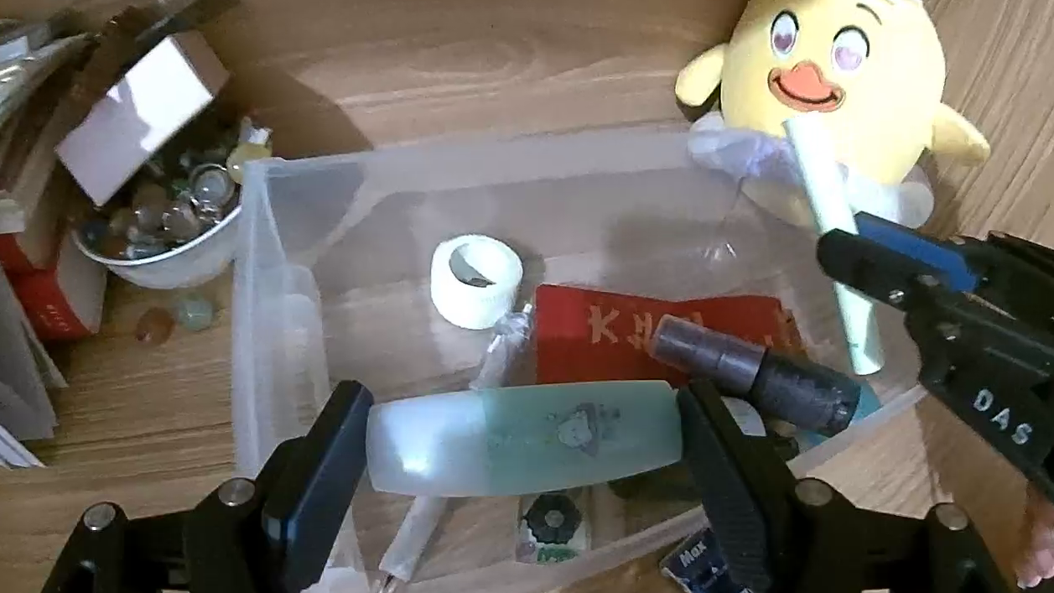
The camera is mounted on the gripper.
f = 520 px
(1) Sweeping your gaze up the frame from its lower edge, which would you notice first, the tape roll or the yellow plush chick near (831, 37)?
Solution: The tape roll.
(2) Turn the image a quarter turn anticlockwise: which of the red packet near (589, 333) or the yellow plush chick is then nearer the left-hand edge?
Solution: The yellow plush chick.
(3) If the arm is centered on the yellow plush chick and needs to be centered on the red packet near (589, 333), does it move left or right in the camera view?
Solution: Left.
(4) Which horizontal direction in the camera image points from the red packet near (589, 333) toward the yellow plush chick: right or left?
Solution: Right.
